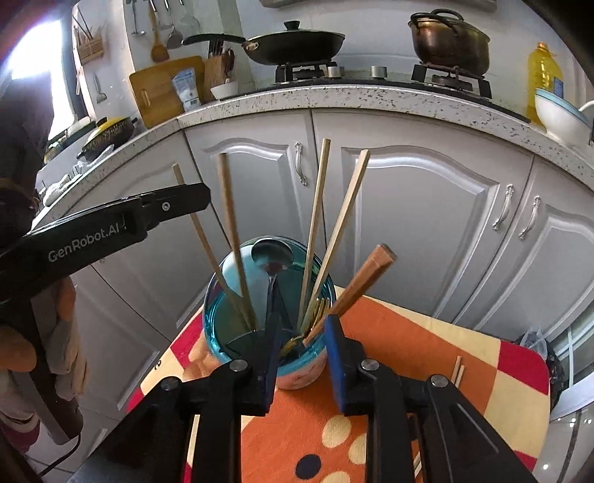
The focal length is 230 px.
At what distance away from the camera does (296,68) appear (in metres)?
0.538

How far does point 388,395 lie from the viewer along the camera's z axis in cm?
6.4

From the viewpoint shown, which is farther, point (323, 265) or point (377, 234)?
point (377, 234)

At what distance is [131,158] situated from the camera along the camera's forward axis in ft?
1.486

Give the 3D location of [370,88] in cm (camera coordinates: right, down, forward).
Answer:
(11.4, -28.2, 27.6)

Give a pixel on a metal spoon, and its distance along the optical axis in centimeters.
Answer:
(271, 256), 21.2 centimeters

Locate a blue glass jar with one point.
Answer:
(219,326)

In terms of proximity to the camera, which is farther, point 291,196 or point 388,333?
point 291,196

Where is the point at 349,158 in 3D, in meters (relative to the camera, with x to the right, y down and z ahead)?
(0.102, -0.213, 0.420)

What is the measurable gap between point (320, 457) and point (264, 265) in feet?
0.725

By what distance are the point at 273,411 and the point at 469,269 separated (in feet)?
1.683

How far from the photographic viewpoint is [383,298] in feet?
2.261

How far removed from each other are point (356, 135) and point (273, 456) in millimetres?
516

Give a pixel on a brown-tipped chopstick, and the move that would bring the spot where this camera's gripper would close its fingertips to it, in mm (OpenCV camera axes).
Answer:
(356, 289), offset (29, -23, -13)

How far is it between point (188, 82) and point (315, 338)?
1.027m

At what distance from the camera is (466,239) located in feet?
1.302

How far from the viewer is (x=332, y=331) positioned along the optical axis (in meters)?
0.113

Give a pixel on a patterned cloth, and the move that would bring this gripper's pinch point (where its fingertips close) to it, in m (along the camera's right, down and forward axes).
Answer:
(408, 334), offset (0.143, 0.058, 0.139)

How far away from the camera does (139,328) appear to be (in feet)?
2.050

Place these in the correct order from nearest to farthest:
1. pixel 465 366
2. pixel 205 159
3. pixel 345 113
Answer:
1. pixel 465 366
2. pixel 345 113
3. pixel 205 159

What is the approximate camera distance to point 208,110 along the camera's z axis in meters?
0.448
